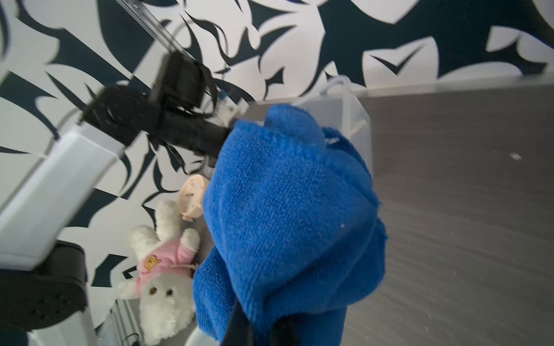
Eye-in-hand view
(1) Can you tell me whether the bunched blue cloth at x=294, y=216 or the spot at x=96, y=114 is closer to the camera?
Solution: The bunched blue cloth at x=294, y=216.
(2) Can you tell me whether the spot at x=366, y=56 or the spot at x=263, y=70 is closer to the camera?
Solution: The spot at x=366, y=56.
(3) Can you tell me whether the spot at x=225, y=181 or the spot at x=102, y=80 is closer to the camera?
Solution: The spot at x=225, y=181.
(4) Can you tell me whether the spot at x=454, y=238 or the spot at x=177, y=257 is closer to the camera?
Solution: The spot at x=454, y=238.
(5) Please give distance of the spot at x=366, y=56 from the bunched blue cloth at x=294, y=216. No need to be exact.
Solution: Around 441 millimetres.
